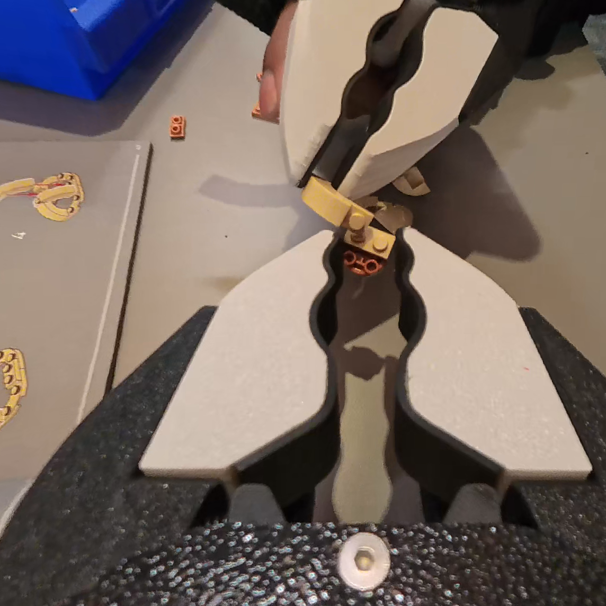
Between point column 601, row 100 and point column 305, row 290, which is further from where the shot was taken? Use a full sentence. Measured from the camera, the farther of point column 305, row 290 and point column 601, row 100 is point column 601, row 100.
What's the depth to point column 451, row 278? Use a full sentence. In this image, the depth of point column 451, row 278 is roughly 9.8 cm.
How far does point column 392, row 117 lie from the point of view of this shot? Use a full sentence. Measured from the camera, point column 392, row 117 is 13.3 cm away.
